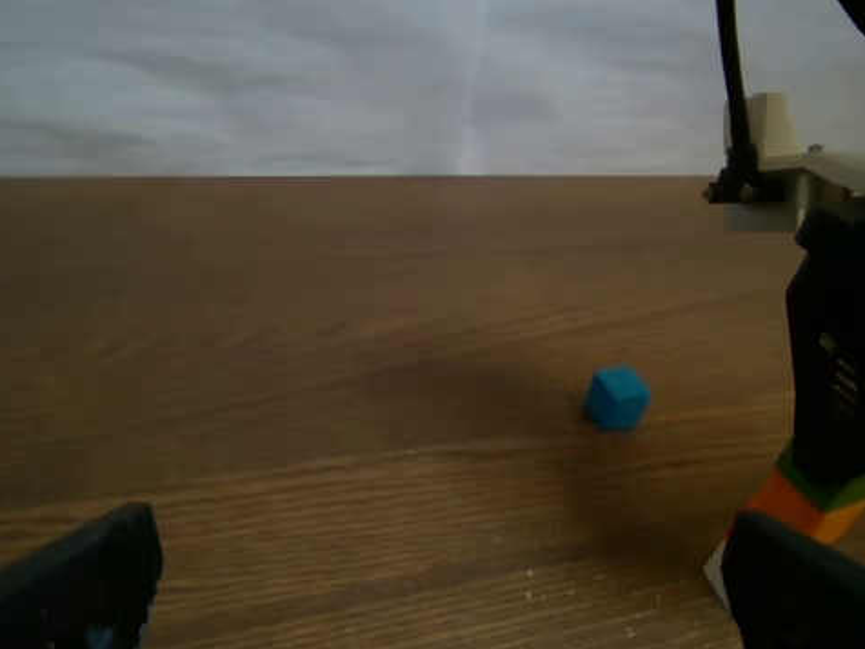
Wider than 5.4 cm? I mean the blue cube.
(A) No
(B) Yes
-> A
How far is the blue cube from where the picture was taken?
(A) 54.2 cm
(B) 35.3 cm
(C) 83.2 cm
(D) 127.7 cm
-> B
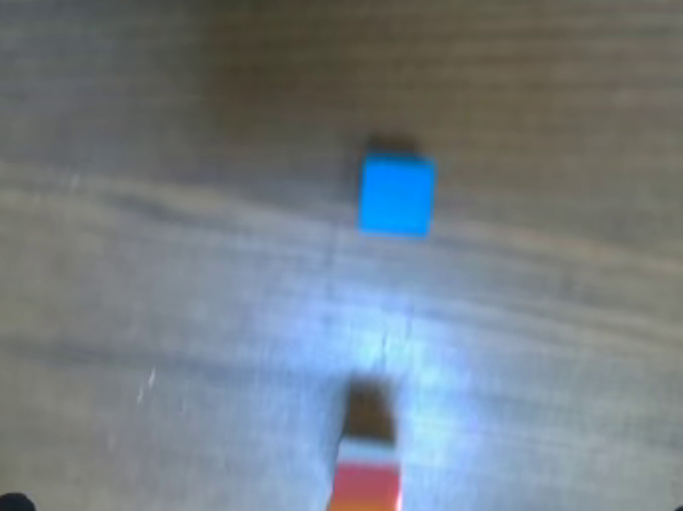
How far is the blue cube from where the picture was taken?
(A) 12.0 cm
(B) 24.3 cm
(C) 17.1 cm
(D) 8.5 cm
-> B
